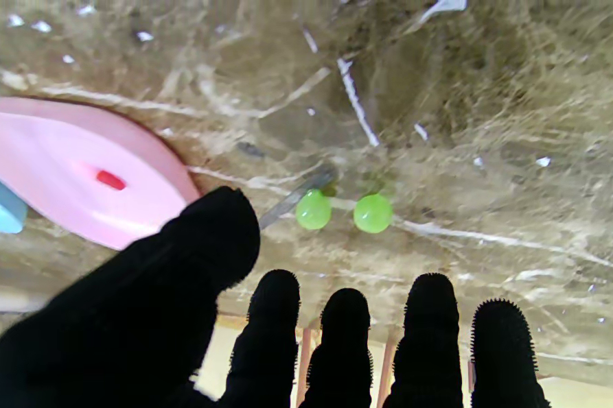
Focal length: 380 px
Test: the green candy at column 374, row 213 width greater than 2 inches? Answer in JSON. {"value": false}
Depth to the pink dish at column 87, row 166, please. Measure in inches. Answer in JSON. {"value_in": 9}
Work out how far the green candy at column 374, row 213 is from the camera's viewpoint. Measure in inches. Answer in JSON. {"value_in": 8}
